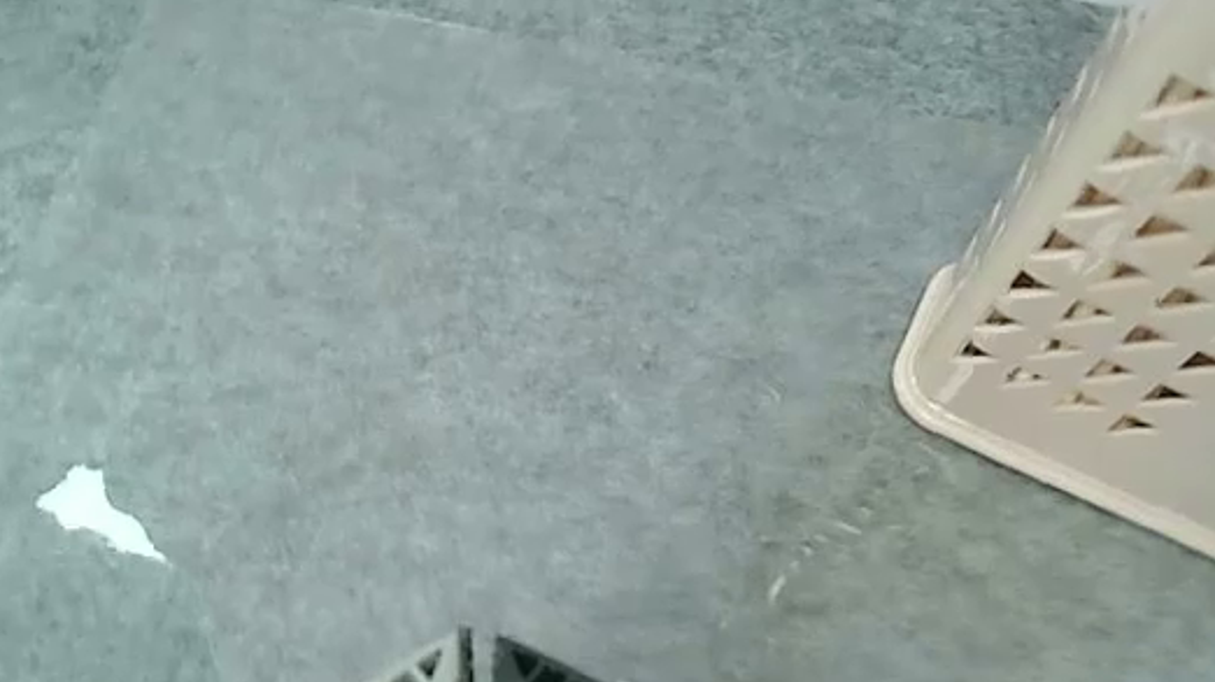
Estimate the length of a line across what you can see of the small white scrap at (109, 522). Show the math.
Real size ≈ 2.9 cm
Edges: (60, 482), (156, 560)
Size in the image = √((156 - 60)² + (560 - 482)²) = 124 px
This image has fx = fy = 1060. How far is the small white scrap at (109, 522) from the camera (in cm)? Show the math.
Distance = focal length × real size / size in the image = 1060 × 2.9 / 124 = 24.8 cm
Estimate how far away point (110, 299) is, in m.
0.258
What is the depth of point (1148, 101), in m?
0.202
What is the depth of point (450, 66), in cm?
29.3
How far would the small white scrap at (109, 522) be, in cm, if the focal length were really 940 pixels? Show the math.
Distance = focal length × real size / size in the image = 940 × 2.9 / 124 = 22.0 cm
